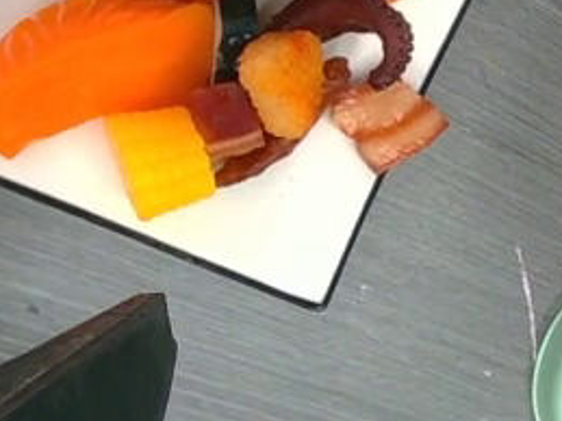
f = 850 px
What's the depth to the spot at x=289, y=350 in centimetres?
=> Roughly 35.5 centimetres.
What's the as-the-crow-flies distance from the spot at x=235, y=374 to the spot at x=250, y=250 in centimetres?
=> Roughly 6.1 centimetres.
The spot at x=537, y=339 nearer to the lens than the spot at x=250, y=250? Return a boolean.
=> False
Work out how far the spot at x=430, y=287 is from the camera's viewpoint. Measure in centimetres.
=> Roughly 36.4 centimetres.
